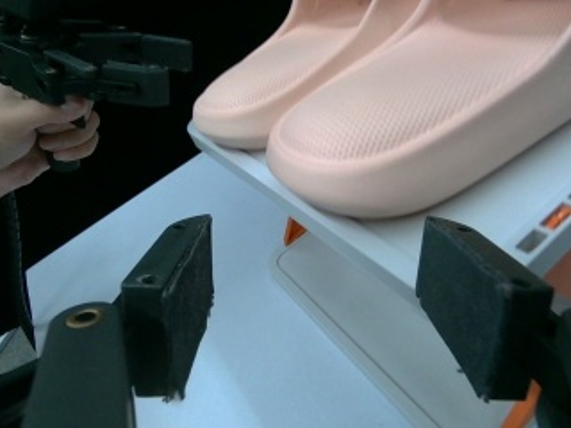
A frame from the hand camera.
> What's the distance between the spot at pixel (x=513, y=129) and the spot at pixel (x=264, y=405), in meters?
Taking depth into account, the spot at pixel (x=513, y=129) and the spot at pixel (x=264, y=405) are 0.256 meters apart.
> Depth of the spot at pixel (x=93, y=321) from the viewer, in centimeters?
In this image, the depth of the spot at pixel (x=93, y=321) is roughly 6.4 centimeters.
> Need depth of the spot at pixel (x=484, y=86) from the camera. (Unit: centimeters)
The spot at pixel (x=484, y=86) has a depth from the camera of 13.8 centimeters.
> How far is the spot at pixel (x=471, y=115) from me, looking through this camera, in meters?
Relative to the camera, the spot at pixel (x=471, y=115) sits at a depth of 0.132 meters.
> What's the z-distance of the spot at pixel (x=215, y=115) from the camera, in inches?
From the lens, the spot at pixel (x=215, y=115) is about 8.2 inches away.
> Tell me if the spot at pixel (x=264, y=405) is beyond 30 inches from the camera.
No
